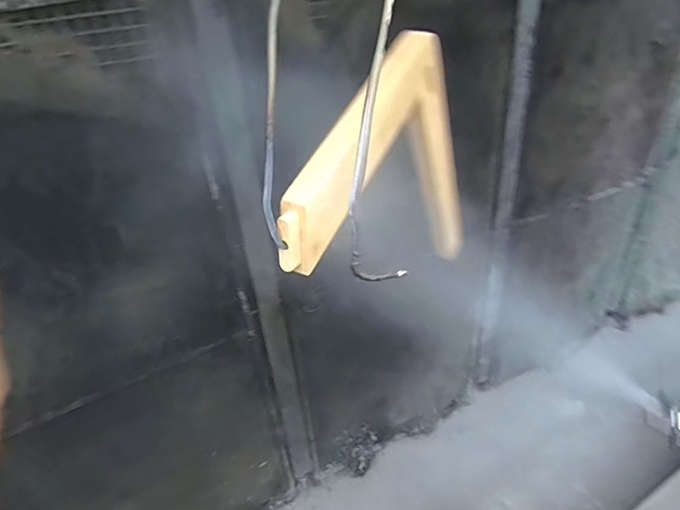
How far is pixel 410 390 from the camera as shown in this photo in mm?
2268

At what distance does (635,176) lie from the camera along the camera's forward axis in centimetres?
228.4

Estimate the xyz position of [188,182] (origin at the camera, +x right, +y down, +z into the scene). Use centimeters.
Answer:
(-42.6, -20.4, 132.5)

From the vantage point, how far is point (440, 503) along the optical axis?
6.779 feet

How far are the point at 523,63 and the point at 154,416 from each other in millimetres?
1784

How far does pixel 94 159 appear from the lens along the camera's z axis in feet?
3.933

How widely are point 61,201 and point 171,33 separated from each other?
498mm

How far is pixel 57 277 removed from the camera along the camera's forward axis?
3.974 feet

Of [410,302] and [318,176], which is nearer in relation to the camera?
[318,176]

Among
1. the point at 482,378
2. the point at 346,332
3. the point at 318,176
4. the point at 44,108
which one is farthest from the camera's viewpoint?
the point at 482,378

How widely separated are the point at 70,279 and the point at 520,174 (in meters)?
1.645

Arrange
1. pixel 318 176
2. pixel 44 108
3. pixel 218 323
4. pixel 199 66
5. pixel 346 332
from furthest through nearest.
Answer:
pixel 346 332
pixel 218 323
pixel 199 66
pixel 44 108
pixel 318 176

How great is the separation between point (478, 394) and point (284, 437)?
1.019 m

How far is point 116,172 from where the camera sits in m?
1.235

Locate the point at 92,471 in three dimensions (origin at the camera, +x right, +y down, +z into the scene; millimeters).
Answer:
(-820, 718, 1557)

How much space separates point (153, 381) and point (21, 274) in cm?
53.5

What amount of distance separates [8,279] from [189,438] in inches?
34.85

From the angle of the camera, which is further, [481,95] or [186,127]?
[481,95]

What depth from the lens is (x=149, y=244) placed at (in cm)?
132.2

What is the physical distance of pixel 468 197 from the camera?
6.255 feet

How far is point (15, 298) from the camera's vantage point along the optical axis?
1160 mm

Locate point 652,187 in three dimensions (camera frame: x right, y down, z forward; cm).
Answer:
(157.5, -34.0, 236.8)
